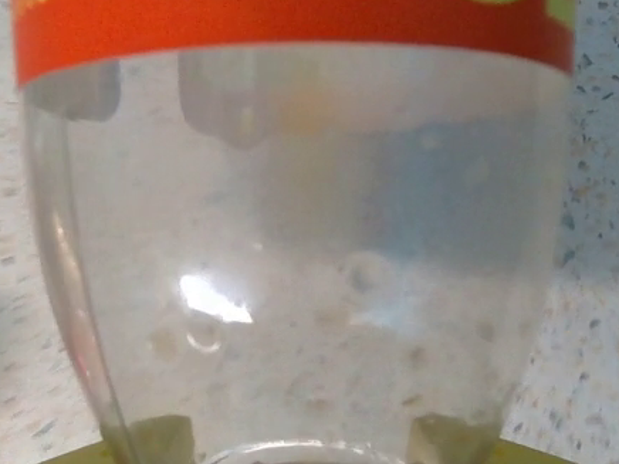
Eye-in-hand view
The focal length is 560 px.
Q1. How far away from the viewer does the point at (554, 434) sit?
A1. around 0.156m

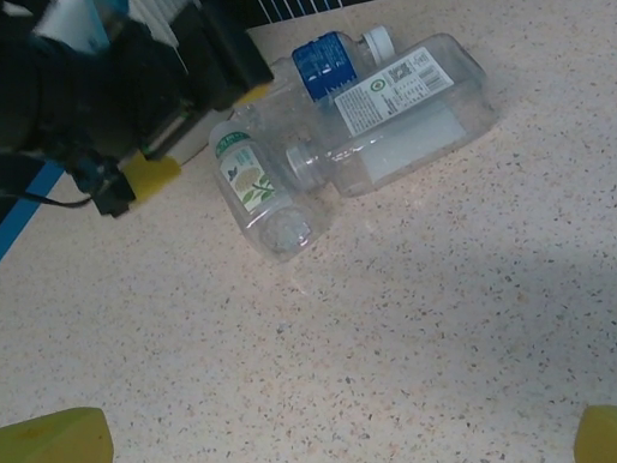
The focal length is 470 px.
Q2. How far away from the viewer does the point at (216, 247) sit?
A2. around 0.439m

